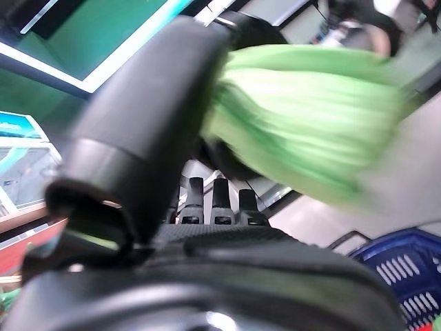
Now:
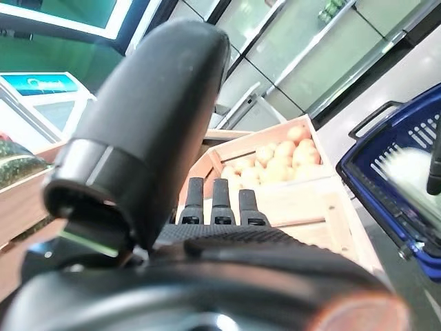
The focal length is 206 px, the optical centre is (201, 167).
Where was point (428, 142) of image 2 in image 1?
[392, 280]
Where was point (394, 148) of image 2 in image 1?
hidden
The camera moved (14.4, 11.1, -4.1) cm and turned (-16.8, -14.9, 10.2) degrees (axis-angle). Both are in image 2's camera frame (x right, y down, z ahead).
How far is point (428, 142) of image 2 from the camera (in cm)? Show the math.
Match in image 1: (392, 280)
Lens distortion: small
With the camera's turn undone = (392, 280) rotated by (16.8, 14.9, -10.2) degrees = (512, 188)
Shift in x = 512 − 428 = 84 px
Pixels from centre = 512 − 201 = 311 px
Depth = (focal length × move right − pixels from centre × move ahead) / shift = (206 × 14.4 − 311 × (-4.1)) / 84 = (2966.4 − (-1275.1)) / 84 = 4241.5 / 84 = 50.5 cm
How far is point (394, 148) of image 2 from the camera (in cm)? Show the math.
Match in image 1: hidden, so can't triangulate
Estimated depth ≈ 54.6 cm
